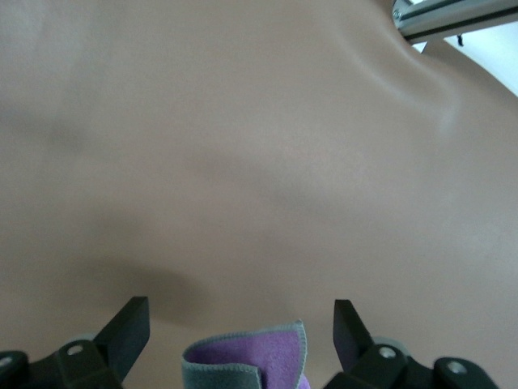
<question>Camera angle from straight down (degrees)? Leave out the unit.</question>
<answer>22</answer>
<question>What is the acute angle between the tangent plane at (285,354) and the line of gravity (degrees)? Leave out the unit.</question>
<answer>44</answer>
